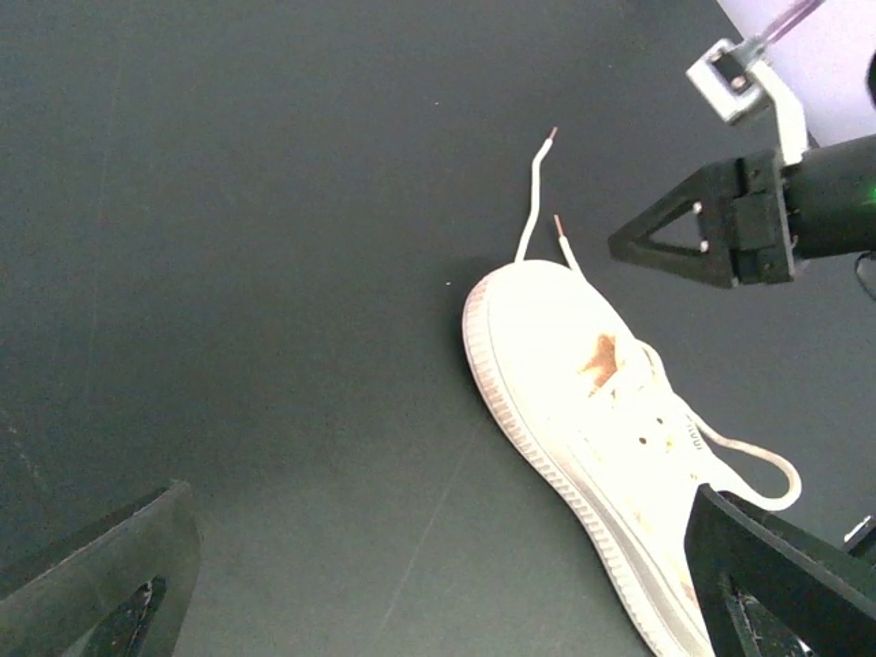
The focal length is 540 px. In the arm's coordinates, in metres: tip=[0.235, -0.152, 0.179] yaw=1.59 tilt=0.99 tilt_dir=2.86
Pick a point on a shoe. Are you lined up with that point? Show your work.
Shoe: at (576, 390)
Going straight down, the gripper lands at: (282, 572)
Gap right in the picture ≈ 0.129 m
Gap up in the picture ≈ 0.089 m
Picture right, in the arm's axes = (cos(yaw), sin(yaw)) = (cos(1.59), sin(1.59)) = (-0.019, 1.000)
Picture up, in the arm's axes = (-sin(yaw), cos(yaw)) = (-1.000, -0.019)
Move = gap right × picture right + gap up × picture up = 0.129 × (-0.019, 1.000) + 0.089 × (-1.000, -0.019) = (-0.091, 0.127) m
Goal = tip + move = (0.235, -0.152) + (-0.091, 0.127) = (0.144, -0.025) m
Length of the move = √((-0.091)² + 0.127²) = 0.156 m
Lined up (within 0.02 m)? 0.156 ≥ 0.02, so no
